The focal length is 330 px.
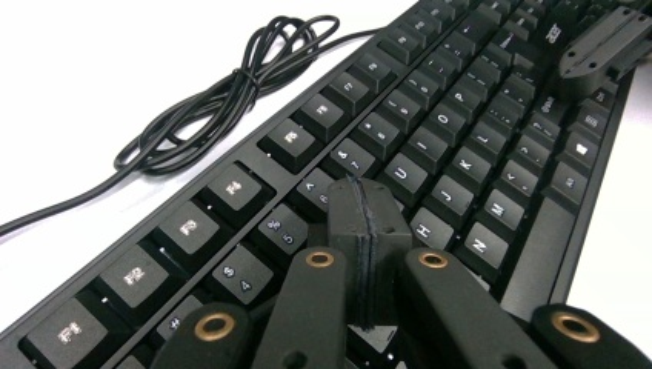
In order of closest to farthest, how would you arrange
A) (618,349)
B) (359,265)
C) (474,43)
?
(618,349), (359,265), (474,43)

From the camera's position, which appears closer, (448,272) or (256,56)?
(448,272)

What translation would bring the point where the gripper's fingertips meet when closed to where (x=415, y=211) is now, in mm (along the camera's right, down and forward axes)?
(23, 4, 10)

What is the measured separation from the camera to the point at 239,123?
0.150m

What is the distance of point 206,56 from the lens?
0.557 ft

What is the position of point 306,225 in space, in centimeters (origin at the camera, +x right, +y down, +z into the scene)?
(-0.6, 1.3, 10.7)

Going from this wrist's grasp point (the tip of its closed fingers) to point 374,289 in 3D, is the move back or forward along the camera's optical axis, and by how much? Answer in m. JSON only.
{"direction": "back", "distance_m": 0.035}

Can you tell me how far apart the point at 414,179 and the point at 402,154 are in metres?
0.011

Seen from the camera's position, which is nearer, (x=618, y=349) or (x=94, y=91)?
(x=618, y=349)

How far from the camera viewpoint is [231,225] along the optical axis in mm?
108

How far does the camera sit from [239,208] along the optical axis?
106 millimetres

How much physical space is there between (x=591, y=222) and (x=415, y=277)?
0.139m

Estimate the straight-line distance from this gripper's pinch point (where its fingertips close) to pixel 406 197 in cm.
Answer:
2.1

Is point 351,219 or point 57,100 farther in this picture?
point 57,100

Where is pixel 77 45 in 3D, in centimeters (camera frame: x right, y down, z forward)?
(-11.9, -6.7, 15.9)

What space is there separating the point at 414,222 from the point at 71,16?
19.5cm

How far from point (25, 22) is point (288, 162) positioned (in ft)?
0.510

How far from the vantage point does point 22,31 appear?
0.518 feet

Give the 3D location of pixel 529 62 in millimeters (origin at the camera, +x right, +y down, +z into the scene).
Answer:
(112, -66, 180)

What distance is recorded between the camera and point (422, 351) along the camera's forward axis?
0.210ft

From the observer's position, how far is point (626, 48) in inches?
5.93

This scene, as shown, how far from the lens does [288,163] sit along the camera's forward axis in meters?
0.121

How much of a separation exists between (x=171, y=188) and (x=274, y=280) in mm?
61

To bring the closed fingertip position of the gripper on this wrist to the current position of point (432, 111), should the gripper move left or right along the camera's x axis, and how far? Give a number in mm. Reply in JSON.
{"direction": "right", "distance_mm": 37}

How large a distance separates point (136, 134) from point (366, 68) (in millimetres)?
104

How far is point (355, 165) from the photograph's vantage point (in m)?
0.123

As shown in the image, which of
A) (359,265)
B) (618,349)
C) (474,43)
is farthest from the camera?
(474,43)
